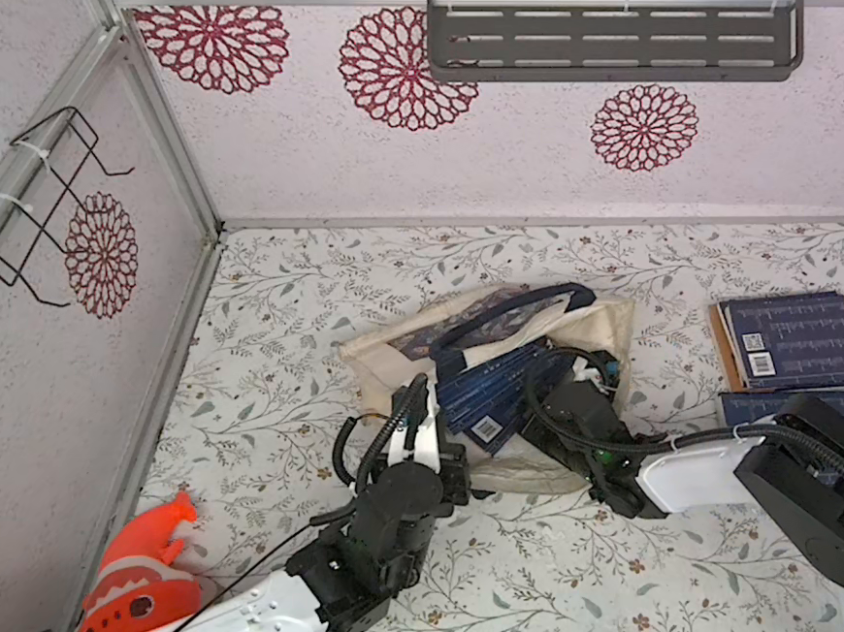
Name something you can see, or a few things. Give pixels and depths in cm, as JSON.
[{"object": "blue grid cover book", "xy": [817, 339], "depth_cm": 101.4}, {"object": "red plastic object", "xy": [140, 590], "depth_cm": 76.6}]
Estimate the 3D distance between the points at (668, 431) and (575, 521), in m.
0.184
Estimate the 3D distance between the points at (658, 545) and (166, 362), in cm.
78.2
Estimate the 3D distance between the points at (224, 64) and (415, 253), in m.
0.399
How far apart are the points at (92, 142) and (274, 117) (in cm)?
29.0
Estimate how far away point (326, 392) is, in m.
1.030
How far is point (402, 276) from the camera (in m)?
1.164
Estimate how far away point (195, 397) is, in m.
1.020
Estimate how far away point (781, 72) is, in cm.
95.3
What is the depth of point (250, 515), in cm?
90.9
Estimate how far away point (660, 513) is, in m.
0.720
